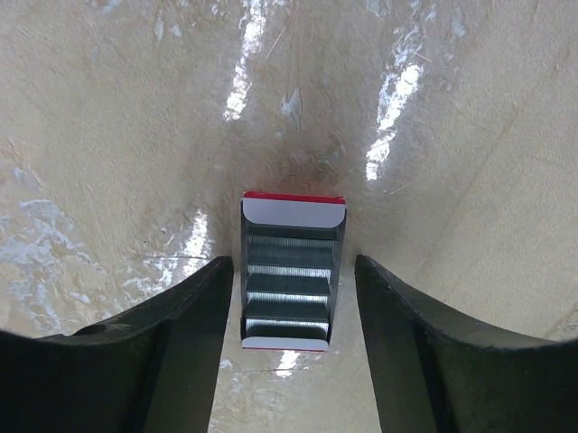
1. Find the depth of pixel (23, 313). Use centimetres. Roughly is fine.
Estimated at 16 cm.
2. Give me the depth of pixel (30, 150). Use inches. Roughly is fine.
Pixel (30, 150) sits about 5 in away.
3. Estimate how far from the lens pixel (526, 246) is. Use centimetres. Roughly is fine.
Around 15 cm.
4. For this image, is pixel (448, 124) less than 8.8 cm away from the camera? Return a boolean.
False
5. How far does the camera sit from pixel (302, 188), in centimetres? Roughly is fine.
14 cm or so.
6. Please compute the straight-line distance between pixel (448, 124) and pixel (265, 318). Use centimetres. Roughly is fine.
~11 cm
